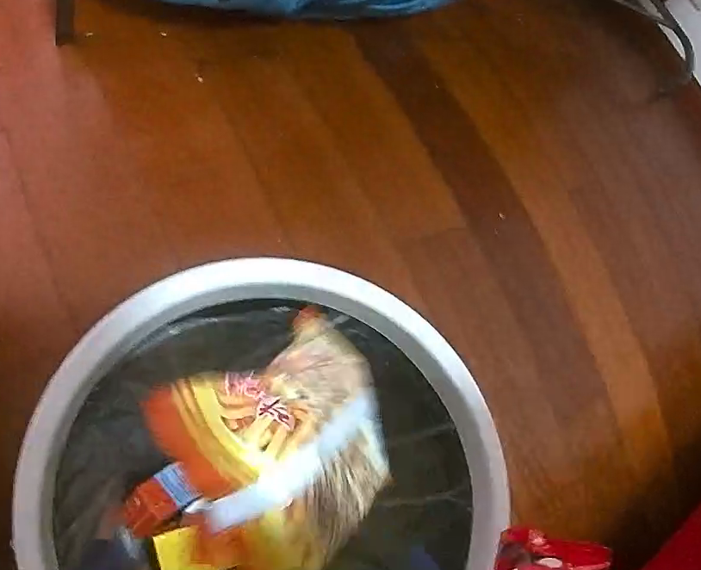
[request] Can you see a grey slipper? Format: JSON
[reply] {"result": false}
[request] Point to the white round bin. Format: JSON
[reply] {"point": [484, 426]}
